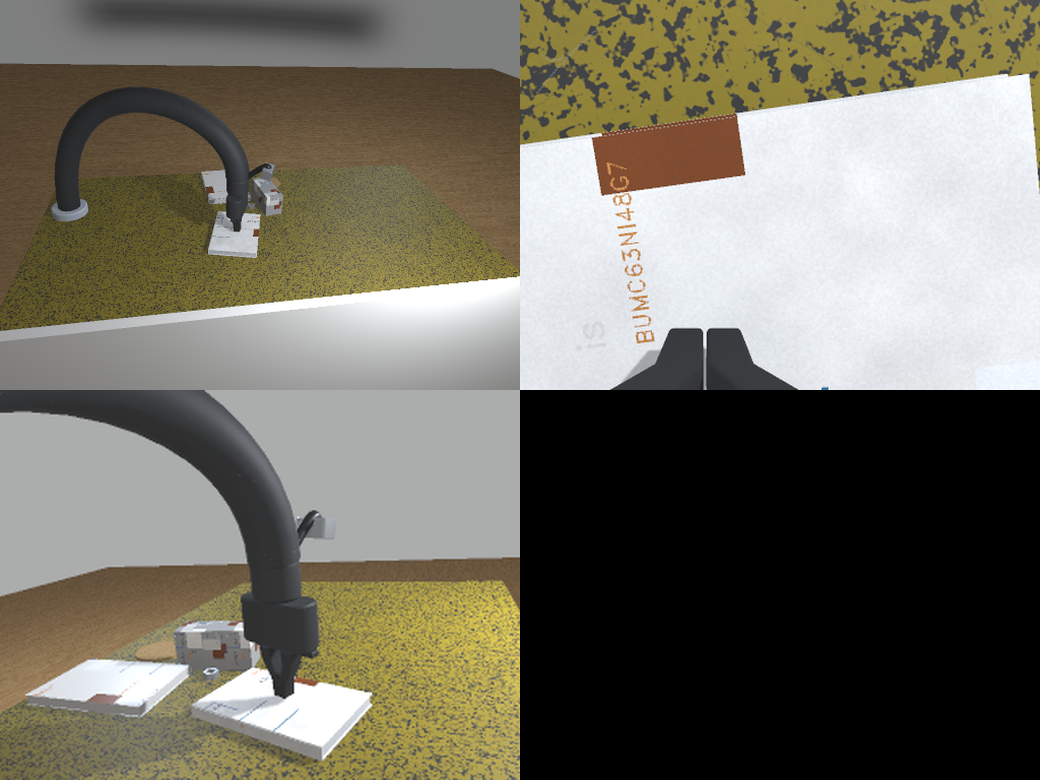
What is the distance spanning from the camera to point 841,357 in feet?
0.598

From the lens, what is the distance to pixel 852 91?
0.186 m

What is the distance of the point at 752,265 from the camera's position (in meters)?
0.177

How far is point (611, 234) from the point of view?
0.174m

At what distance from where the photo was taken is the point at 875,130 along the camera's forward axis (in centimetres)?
17.4

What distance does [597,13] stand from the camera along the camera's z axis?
0.587 feet

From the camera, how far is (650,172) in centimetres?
17.2

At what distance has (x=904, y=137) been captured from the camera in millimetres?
175
